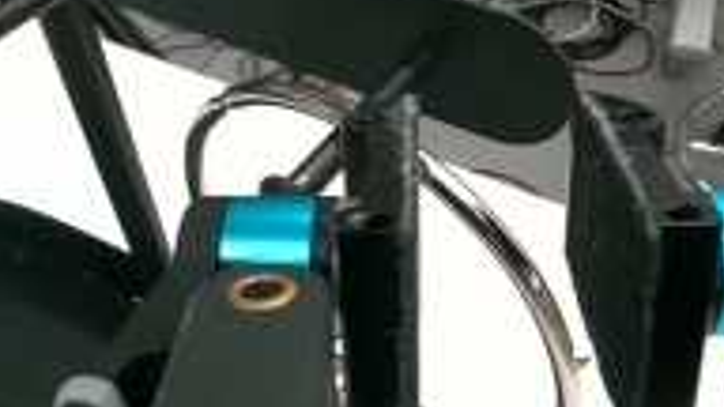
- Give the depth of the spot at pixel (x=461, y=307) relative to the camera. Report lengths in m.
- Around 0.325 m.
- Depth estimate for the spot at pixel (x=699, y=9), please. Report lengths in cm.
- I'd estimate 144.4 cm.
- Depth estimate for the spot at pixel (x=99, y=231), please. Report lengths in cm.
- It's 36.0 cm away.
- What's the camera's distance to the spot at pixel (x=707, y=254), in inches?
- It's about 3.2 in away.
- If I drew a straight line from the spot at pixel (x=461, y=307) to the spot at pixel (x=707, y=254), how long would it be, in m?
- It's about 0.248 m.
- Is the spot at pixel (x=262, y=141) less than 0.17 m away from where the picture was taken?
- No.
